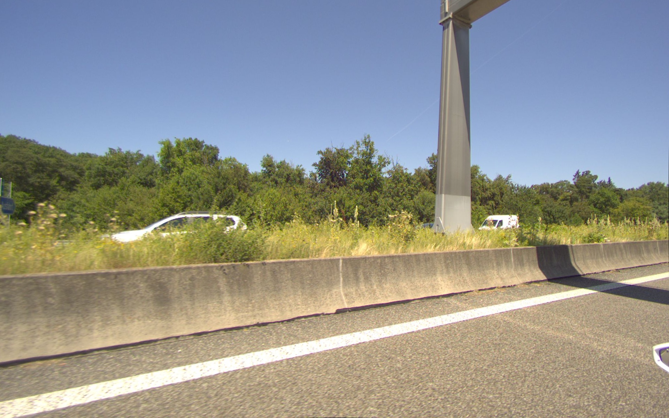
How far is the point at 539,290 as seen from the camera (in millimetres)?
6813

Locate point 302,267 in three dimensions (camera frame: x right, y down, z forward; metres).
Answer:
(-0.50, 0.78, 4.96)

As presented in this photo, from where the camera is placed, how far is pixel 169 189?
44.8 meters

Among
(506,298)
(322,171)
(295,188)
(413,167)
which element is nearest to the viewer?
(506,298)

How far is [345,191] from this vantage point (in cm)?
4928

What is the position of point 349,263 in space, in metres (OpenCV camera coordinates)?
(0.20, 0.79, 5.40)

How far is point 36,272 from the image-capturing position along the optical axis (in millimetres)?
3476

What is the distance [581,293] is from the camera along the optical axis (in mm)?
6687

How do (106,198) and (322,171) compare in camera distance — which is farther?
(322,171)

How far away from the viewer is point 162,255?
449 cm

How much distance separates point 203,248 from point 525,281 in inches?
265

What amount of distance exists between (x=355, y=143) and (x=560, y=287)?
185 ft

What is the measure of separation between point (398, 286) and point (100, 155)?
75433 mm

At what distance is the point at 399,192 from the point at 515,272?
48.0m

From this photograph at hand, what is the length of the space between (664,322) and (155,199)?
47776mm

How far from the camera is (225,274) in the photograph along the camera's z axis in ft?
14.4

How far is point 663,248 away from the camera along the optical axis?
12758 millimetres

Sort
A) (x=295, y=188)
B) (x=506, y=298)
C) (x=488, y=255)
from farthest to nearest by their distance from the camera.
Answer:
(x=295, y=188), (x=488, y=255), (x=506, y=298)

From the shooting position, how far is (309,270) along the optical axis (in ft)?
16.6

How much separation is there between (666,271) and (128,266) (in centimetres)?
1301

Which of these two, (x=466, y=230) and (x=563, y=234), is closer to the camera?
(x=466, y=230)

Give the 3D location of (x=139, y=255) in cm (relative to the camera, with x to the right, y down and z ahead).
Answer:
(-260, 55, 452)

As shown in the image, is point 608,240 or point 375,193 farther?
point 375,193
